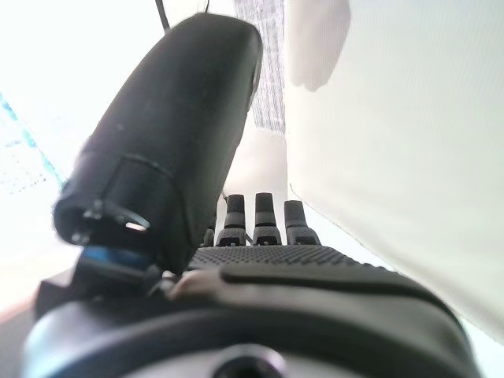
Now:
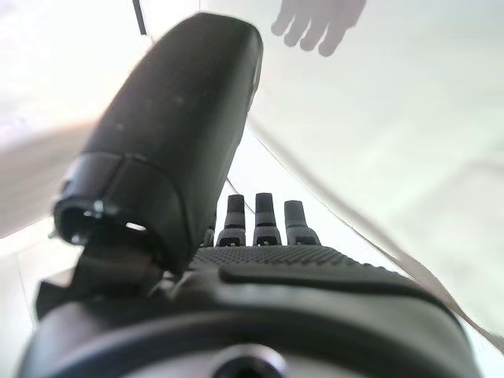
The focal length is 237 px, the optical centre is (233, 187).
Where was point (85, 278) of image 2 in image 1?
on the gripper
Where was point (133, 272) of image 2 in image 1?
on the gripper
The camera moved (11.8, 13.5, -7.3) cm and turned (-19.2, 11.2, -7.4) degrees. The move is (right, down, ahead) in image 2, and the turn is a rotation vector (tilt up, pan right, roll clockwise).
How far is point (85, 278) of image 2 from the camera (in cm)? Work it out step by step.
Match in image 1: it moves with the camera, so can't triangulate
Depth by eye ≈ 5.2 cm
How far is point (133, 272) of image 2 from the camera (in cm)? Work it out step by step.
Match in image 1: it moves with the camera, so can't triangulate
Depth by eye ≈ 5.2 cm
